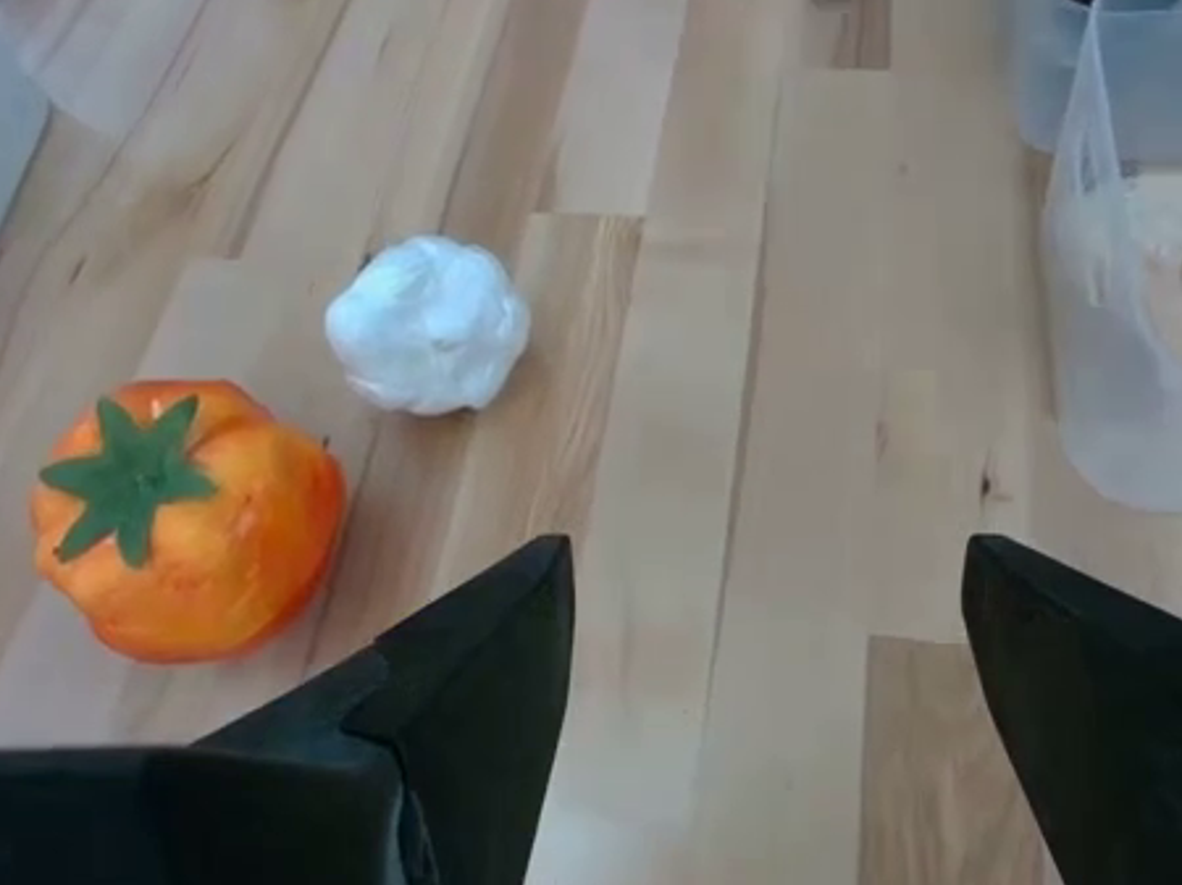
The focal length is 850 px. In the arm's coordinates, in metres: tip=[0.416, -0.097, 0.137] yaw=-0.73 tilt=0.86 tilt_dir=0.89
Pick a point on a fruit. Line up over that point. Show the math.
Fruit: at (185, 516)
Where the gripper would land: (759, 751)
Error right in the image ≈ -0.142 m
Error up in the image ≈ 0.049 m
Image right, in the arm's axes = (cos(yaw), sin(yaw)) = (cos(-0.73), sin(-0.73)) = (0.745, -0.667)
Image up, in the arm's axes = (-sin(yaw), cos(yaw)) = (0.667, 0.745)
Move = error right · image right + error up · image up = -0.142 · (0.745, -0.667) + 0.049 · (0.667, 0.745) = (-0.073, 0.131) m
New position = tip + move = (0.416, -0.097) + (-0.073, 0.131) = (0.343, 0.034) m
Distance to move = √((-0.073)² + 0.131²) = 0.150 m
Lined up before the move (within 0.02 m)? 0.150 ≥ 0.02, so no
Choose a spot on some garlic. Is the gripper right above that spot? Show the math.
Garlic: at (426, 326)
Where the gripper would land: (759, 751)
Error right in the image ≈ -0.094 m
Error up in the image ≈ 0.114 m
Image right, in the arm's axes = (cos(yaw), sin(yaw)) = (cos(-0.73), sin(-0.73)) = (0.745, -0.667)
Image up, in the arm's axes = (-sin(yaw), cos(yaw)) = (0.667, 0.745)
Move = error right · image right + error up · image up = -0.094 · (0.745, -0.667) + 0.114 · (0.667, 0.745) = (0.006, 0.148) m
New position = tip + move = (0.416, -0.097) + (0.006, 0.148) = (0.422, 0.051) m
Distance to move = √(0.006² + 0.148²) = 0.148 m
Lined up (within 0.02 m)? 0.148 ≥ 0.02, so no
